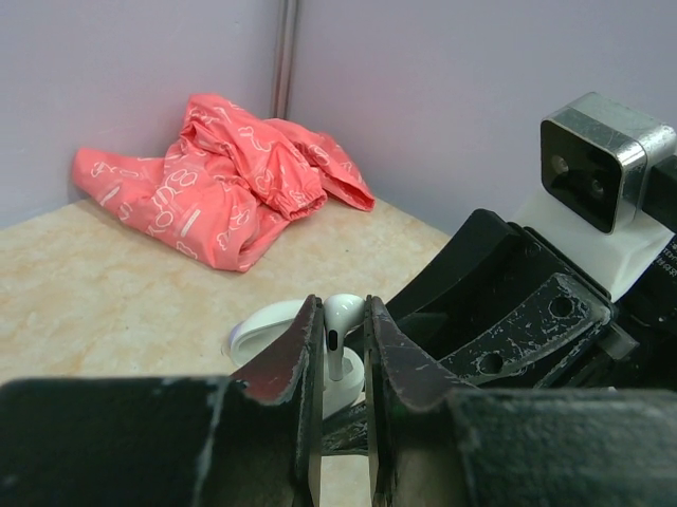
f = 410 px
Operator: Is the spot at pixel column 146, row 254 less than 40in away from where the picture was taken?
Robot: yes
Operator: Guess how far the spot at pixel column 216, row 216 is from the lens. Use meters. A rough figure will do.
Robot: 0.54m
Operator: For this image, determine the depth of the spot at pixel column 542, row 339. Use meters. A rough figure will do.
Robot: 0.15m
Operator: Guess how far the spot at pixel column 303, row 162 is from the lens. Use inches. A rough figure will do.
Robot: 26in
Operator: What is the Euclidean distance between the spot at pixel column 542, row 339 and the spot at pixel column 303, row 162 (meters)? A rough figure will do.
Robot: 0.57m
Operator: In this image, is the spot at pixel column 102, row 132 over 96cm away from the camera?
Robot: no
